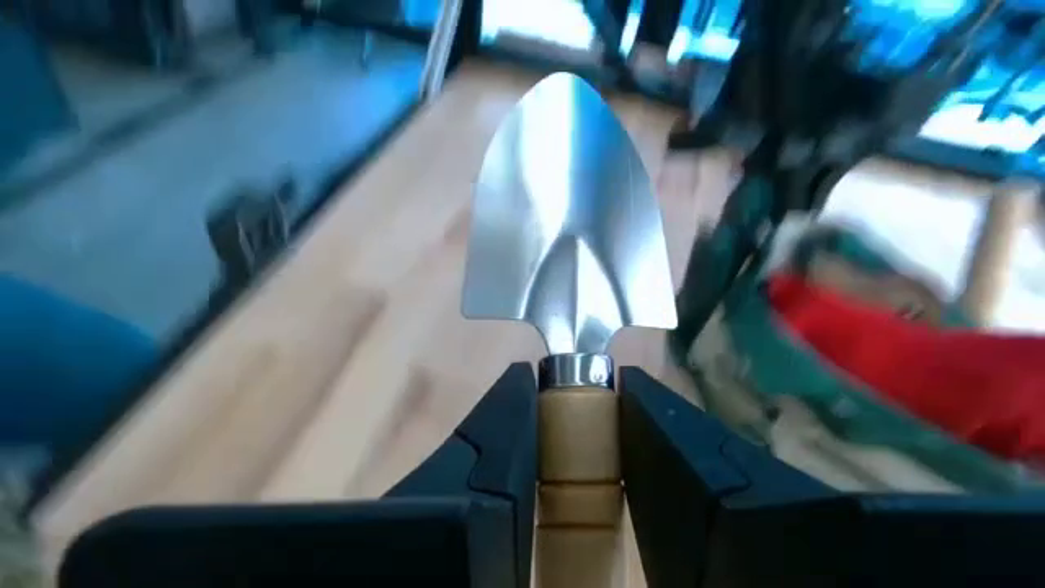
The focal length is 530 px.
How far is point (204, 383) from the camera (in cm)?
31.5
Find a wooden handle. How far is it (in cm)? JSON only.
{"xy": [578, 556], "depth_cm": 9.0}
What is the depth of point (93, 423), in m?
0.289
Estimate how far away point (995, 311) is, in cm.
45.3
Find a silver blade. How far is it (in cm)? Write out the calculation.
Position in the image: (567, 271)
Edge pixels: (472, 217), (658, 210)
Span in the image = sqrt((658 - 472)**2 + (217 - 210)**2) = 186 px
Real span ~ 4.1 cm
Distance from the camera = focal length * real span / span in the image = 530 * 4.1 / 186 = 11.7 cm
